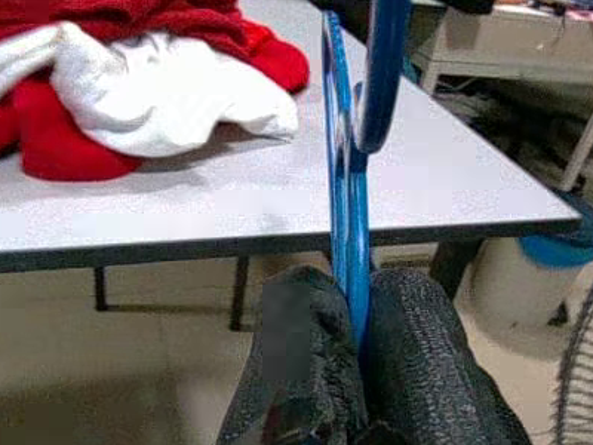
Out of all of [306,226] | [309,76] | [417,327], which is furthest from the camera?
[309,76]

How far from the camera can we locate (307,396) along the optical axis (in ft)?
0.194

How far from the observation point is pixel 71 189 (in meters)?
0.386

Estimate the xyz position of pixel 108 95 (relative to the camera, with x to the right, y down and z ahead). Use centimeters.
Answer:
(-12.0, -8.1, 39.3)

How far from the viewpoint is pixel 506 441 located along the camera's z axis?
59 millimetres

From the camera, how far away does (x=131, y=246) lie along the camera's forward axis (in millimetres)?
342

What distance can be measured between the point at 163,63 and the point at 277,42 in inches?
9.02

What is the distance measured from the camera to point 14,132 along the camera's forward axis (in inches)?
16.13

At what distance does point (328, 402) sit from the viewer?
0.195ft

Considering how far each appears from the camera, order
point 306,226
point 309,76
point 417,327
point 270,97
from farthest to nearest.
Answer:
point 309,76, point 270,97, point 306,226, point 417,327

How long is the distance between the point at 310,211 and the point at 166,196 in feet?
0.316

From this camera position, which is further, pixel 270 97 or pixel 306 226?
pixel 270 97

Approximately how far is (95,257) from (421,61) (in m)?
1.051

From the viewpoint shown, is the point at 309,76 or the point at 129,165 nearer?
the point at 129,165

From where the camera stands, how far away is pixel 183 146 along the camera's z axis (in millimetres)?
413

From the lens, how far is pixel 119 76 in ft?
1.317

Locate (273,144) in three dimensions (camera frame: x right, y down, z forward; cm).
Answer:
(-1.8, -6.3, 49.7)

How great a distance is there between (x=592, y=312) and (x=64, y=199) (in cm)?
32.2

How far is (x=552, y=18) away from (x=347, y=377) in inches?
53.56

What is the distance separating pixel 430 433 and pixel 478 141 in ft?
1.824

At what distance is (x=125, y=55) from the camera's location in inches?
16.47

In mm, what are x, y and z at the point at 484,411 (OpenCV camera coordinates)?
(20, 20, 60)
